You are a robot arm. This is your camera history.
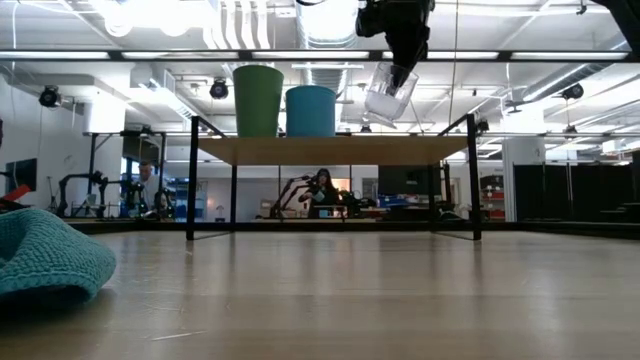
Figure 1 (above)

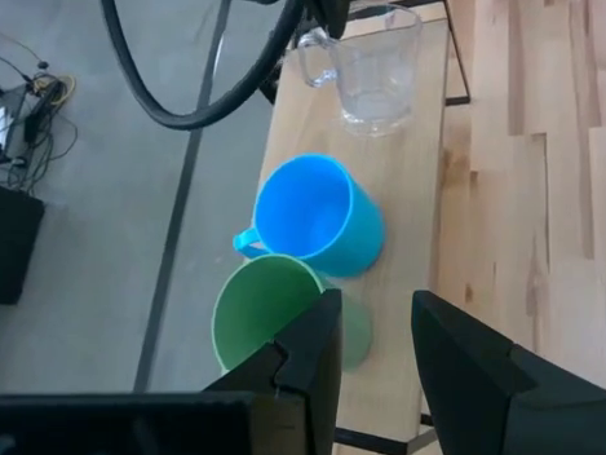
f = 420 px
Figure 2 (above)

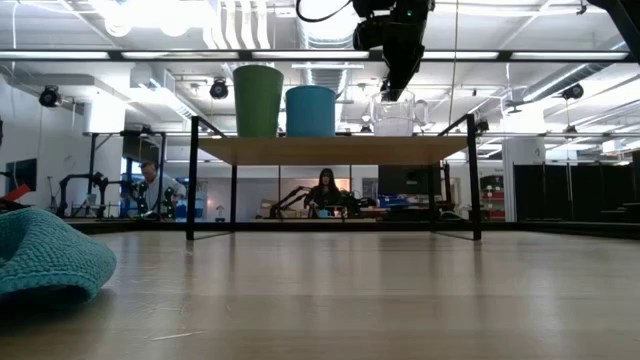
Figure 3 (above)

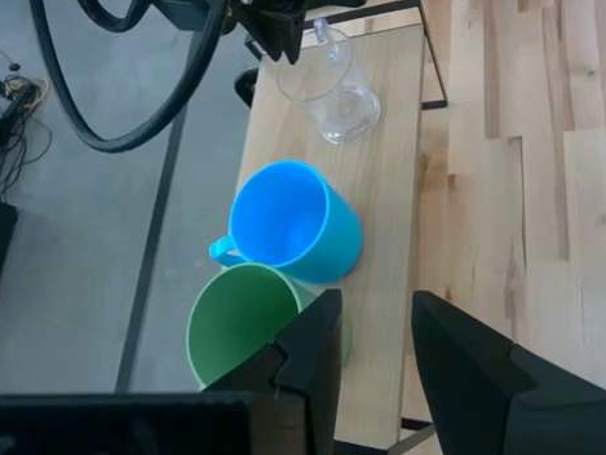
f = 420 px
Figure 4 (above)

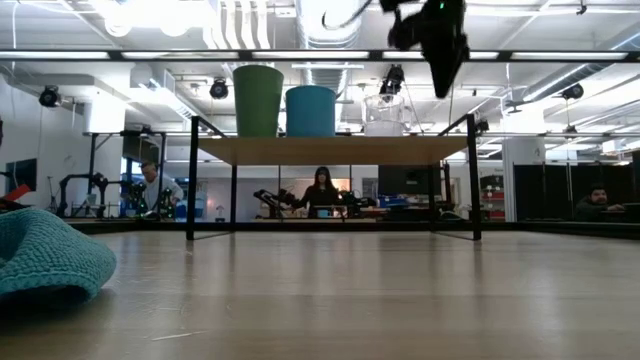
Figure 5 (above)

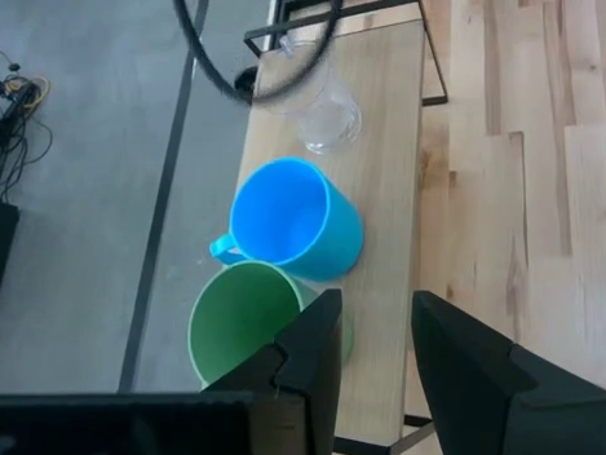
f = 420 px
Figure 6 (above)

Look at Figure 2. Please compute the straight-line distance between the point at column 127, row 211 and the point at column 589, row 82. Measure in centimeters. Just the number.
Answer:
210.8
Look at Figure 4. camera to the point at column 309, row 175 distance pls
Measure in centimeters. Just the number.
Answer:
34.3
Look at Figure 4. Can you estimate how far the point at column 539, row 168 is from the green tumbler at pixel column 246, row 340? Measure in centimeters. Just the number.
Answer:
42.0
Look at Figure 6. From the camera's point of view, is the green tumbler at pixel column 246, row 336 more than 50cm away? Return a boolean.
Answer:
False
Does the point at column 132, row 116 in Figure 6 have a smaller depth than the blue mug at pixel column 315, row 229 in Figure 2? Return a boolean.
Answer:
False
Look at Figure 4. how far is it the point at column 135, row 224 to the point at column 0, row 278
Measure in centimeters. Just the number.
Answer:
91.6
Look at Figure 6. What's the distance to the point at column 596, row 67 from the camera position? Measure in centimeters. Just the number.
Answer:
50.8
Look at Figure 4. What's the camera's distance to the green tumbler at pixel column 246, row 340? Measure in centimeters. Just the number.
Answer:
32.0
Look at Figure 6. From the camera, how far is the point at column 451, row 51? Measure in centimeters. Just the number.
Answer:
61.6
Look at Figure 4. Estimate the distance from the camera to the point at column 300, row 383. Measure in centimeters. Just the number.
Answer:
6.0
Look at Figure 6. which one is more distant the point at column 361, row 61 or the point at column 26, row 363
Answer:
point at column 26, row 363
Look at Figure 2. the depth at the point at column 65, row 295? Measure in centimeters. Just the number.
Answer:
220.3
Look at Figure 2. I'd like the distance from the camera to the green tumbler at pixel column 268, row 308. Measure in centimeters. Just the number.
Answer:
32.3
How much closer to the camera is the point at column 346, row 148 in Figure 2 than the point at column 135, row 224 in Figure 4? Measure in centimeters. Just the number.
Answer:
156.9
